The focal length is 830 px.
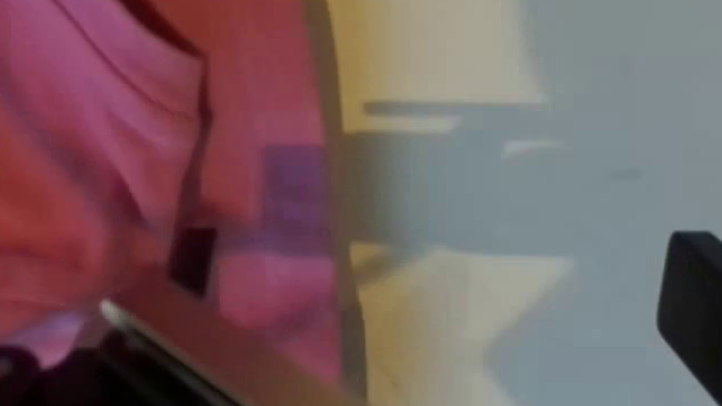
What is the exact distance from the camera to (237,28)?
18.0cm

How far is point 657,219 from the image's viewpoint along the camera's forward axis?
0.766 feet

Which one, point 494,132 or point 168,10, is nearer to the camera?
point 168,10

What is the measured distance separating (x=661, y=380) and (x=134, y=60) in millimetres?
179

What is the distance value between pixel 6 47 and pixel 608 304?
17.3 centimetres

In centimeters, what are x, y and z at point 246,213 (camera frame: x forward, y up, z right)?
(19.5, -0.2, -2.7)

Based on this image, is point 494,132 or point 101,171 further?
point 494,132

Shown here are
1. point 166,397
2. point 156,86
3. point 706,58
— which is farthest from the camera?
point 706,58

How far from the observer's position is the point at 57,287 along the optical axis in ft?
0.60

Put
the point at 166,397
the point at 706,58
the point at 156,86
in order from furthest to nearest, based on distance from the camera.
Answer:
the point at 706,58, the point at 156,86, the point at 166,397

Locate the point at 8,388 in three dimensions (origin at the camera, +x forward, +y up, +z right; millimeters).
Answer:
(96, -22, -41)

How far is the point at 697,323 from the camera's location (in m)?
0.16

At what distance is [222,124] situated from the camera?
0.19 meters

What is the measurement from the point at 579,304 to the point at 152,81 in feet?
0.45

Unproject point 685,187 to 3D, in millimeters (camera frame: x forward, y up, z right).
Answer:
(230, 5, 86)

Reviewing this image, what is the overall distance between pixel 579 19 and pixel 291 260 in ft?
0.30

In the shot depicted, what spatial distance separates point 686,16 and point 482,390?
11.8 centimetres

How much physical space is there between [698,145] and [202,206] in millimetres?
130

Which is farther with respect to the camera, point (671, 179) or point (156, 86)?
point (671, 179)

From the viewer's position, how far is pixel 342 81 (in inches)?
8.24

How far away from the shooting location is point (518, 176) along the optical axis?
0.736ft

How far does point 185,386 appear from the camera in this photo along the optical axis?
3.93 inches

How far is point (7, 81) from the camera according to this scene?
17.6 cm
